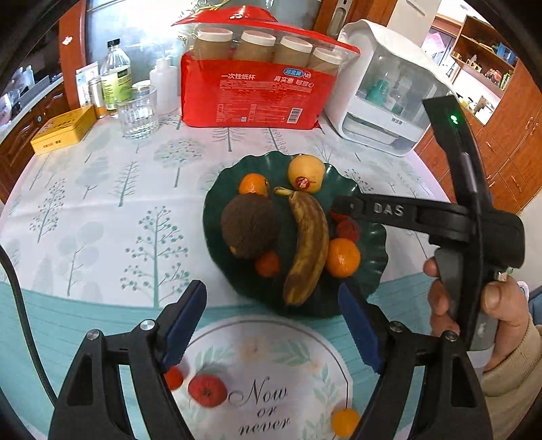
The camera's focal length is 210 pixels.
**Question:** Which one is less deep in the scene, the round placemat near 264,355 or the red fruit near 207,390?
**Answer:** red fruit

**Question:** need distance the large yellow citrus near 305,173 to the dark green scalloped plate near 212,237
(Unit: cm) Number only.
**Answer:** 14.6

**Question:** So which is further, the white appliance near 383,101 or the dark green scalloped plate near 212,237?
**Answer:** white appliance

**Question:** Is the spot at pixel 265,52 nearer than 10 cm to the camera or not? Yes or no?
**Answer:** no

